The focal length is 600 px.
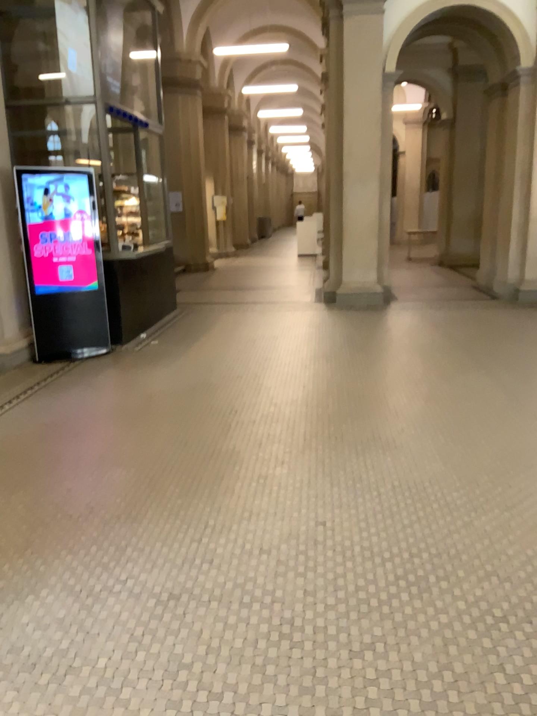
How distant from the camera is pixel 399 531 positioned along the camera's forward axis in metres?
2.67

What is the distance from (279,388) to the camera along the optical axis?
474 cm

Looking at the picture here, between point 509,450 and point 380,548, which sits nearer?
point 380,548

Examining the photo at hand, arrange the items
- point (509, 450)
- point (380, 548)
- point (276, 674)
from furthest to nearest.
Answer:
1. point (509, 450)
2. point (380, 548)
3. point (276, 674)

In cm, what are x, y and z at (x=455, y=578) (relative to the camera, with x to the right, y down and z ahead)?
(72, 86, 232)

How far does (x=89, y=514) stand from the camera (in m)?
2.88

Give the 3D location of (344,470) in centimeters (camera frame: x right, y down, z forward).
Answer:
(41, 63, 331)

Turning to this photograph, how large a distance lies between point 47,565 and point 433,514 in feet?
5.65

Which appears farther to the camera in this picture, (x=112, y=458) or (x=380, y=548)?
(x=112, y=458)

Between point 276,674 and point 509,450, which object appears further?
point 509,450

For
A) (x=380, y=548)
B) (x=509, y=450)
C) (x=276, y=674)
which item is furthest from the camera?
(x=509, y=450)

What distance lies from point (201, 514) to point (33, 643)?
97 centimetres

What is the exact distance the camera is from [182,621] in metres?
2.13

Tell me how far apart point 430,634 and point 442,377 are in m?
3.08

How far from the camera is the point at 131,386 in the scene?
4953 mm

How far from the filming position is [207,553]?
2535mm

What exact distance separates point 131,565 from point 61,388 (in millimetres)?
2820

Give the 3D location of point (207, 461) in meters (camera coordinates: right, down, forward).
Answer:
(-0.36, 0.61, 3.46)

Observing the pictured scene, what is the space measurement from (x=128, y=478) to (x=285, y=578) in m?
1.25

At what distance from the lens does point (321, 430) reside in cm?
388

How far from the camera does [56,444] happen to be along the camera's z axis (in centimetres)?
376

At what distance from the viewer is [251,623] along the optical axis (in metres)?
2.11

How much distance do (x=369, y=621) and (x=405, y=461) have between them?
140 cm
